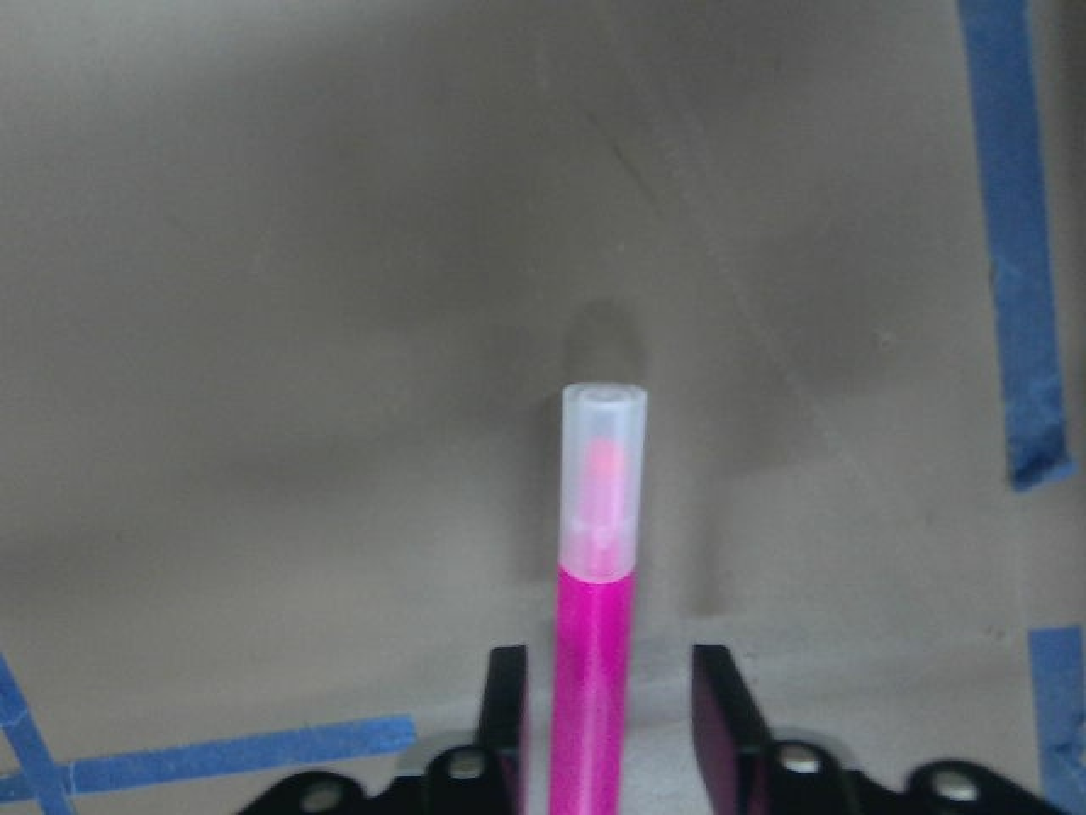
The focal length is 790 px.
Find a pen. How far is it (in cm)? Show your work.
Pixel: (598, 596)
Endpoints: (556, 597), (631, 600)
Span in the image = sqrt((631 - 556)^2 + (600 - 597)^2) = 75 px
True span: about 1.5 cm
Distance = focal length * true span / span in the image = 790 * 1.5 / 75 = 15.8 cm
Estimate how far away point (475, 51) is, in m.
0.139
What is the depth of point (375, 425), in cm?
16.2
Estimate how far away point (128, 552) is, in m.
0.178
